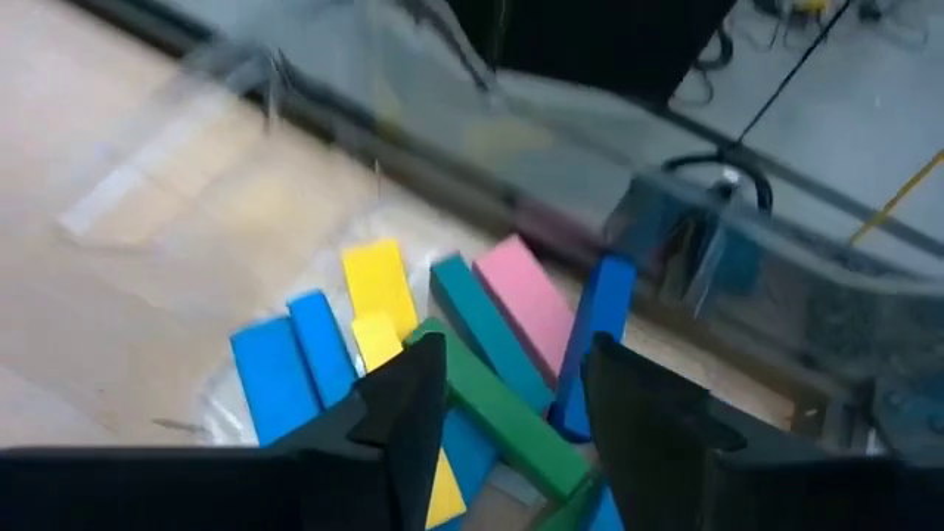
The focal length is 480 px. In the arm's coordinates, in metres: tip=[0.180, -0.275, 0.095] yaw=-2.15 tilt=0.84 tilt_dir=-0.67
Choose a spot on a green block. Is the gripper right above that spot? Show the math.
Green block: pixel (536, 450)
Spot straight below the gripper: (485, 411)
Gap right in the image ≈ 0.019 m
Gap up in the image ≈ -0.013 m
Image right, in the arm's axes = (cos(yaw), sin(yaw)) = (cos(-2.15), sin(-2.15)) = (-0.547, -0.837)
Image up, in the arm's axes = (-sin(yaw), cos(yaw)) = (0.837, -0.547)
Move = gap right × image right + gap up × image up = 0.019 × (-0.547, -0.837) + (-0.013) × (0.837, -0.547) = (-0.021, -0.009) m
New position = tip + move = (0.180, -0.275) + (-0.021, -0.009) = (0.159, -0.284) m
Distance to move = √((-0.021)² + (-0.009)²) = 0.023 m
Lined up (within 0.02 m)? 0.023 ≥ 0.02, so no
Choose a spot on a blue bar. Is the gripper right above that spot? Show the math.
Blue bar: pixel (267, 354)
Spot straight below the gripper: (485, 411)
Gap right in the image ≈ -0.083 m
Gap up in the image ≈ 0.021 m
Image right, in the arm's axes = (cos(yaw), sin(yaw)) = (cos(-2.15), sin(-2.15)) = (-0.547, -0.837)
Image up, in the arm's axes = (-sin(yaw), cos(yaw)) = (0.837, -0.547)
Move = gap right × image right + gap up × image up = -0.083 × (-0.547, -0.837) + 0.021 × (0.837, -0.547) = (0.063, 0.058) m
New position = tip + move = (0.180, -0.275) + (0.063, 0.058) = (0.243, -0.217) m
Distance to move = √(0.063² + 0.058²) = 0.086 m
Lined up (within 0.02 m)? 0.086 ≥ 0.02, so no
